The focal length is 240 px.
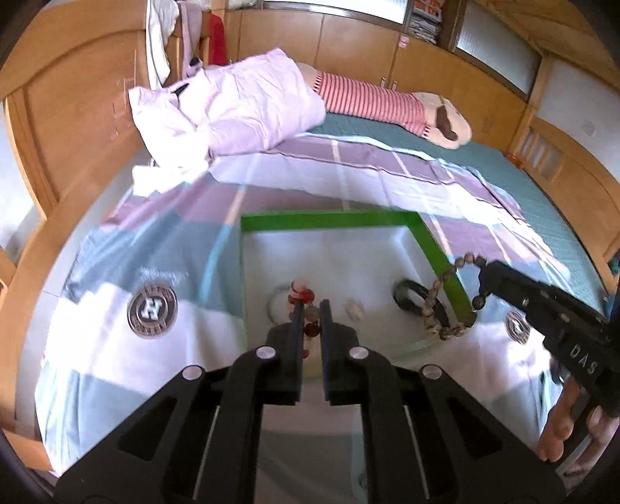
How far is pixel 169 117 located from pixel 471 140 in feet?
5.050

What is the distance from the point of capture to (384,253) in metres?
0.382

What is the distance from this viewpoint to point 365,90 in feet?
2.705

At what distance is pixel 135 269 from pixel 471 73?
5.410ft

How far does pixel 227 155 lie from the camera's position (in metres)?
0.489

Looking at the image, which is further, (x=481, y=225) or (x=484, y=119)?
(x=484, y=119)

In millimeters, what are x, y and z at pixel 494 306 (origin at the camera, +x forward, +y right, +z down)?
(333, 342, 109)

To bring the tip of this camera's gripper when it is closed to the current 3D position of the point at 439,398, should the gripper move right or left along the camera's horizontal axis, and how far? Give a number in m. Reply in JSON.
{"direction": "right", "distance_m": 0.039}

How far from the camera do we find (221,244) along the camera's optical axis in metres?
0.348

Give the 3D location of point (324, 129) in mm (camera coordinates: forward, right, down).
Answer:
(714, 48, -387)

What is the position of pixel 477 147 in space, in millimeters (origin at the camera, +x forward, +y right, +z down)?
(1027, 956, -570)

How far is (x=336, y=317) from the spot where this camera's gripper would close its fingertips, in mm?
181

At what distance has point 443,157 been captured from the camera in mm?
764

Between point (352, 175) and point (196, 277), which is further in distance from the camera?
point (352, 175)

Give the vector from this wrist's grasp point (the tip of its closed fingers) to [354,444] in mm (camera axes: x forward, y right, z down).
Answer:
(61, 49, 181)

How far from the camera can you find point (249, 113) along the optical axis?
0.499 metres

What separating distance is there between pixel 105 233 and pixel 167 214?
0.129 meters

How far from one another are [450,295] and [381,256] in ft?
0.426

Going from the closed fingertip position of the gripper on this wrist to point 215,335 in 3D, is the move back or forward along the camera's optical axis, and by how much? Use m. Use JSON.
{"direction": "forward", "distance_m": 0.126}

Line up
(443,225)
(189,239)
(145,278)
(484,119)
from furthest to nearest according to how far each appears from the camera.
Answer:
(484,119)
(443,225)
(189,239)
(145,278)

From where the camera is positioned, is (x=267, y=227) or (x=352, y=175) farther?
(x=352, y=175)

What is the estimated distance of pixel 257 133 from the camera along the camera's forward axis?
1.698 ft

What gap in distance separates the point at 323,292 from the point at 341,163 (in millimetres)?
380

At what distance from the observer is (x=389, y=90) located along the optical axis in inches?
33.76

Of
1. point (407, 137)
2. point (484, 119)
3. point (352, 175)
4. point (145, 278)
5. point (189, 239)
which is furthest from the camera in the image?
point (484, 119)

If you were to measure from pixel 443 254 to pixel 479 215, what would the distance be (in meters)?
0.346

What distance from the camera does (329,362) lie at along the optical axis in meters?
0.079
